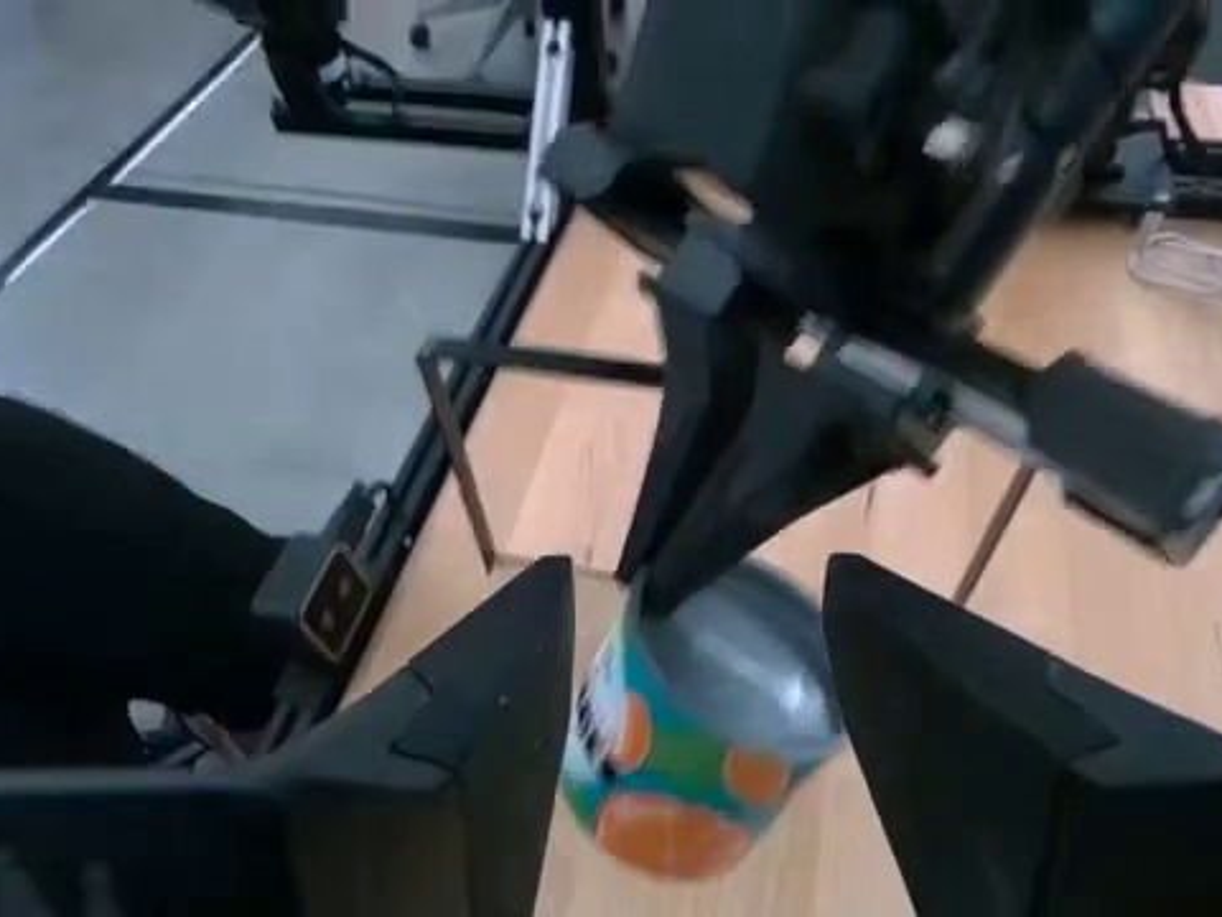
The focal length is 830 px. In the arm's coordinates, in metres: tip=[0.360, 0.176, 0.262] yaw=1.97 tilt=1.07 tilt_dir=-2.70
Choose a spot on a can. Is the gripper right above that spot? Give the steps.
Can: pixel (706, 711)
Going straight down, the gripper lands at: (714, 834)
Gap right in the image ≈ 0.000 m
Gap up in the image ≈ 0.022 m
Image right, in the arm's axes = (cos(yaw), sin(yaw)) = (cos(1.97), sin(1.97)) = (-0.389, 0.921)
Image up, in the arm's axes = (-sin(yaw), cos(yaw)) = (-0.921, -0.389)
Move = gap right × image right + gap up × image up = 0.000 × (-0.389, 0.921) + 0.022 × (-0.921, -0.389) = (-0.020, -0.009) m
New position = tip + move = (0.360, 0.176) + (-0.020, -0.009) = (0.340, 0.167) m
Distance to move = √((-0.020)² + (-0.009)²) = 0.022 m
Lined up (within 0.02 m)? 0.022 ≥ 0.02, so no
